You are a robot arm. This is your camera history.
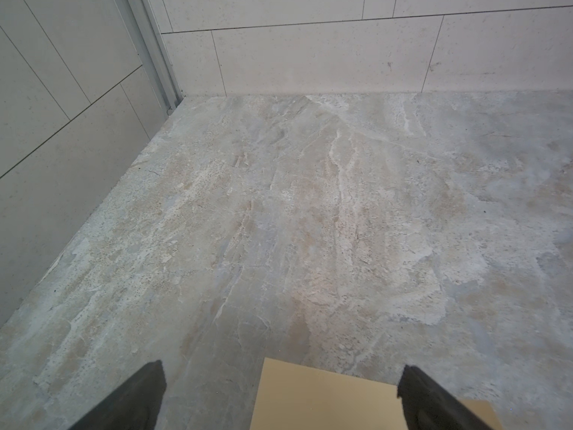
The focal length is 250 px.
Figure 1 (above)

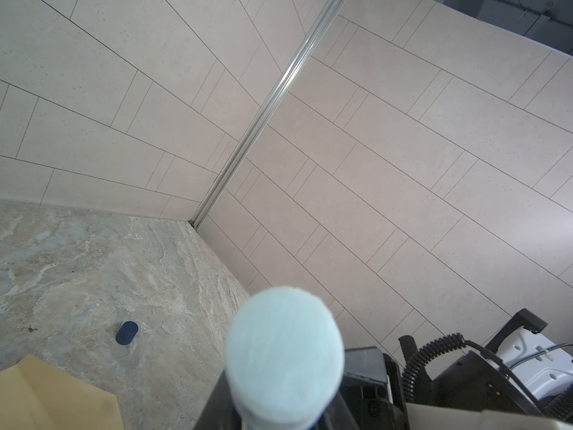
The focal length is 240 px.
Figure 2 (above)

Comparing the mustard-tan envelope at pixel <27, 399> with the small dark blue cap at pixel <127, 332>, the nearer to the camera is the mustard-tan envelope.
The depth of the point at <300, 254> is 781 mm.
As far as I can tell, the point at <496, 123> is 650 mm from the camera.
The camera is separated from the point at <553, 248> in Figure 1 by 190 mm.
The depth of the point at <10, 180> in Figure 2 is 433 mm.
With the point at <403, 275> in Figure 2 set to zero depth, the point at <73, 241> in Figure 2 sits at -228 mm.
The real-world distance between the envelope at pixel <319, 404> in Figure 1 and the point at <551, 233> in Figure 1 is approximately 214 mm.
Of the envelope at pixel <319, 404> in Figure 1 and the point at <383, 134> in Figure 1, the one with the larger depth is the point at <383, 134> in Figure 1.
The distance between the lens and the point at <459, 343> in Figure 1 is 153 mm.
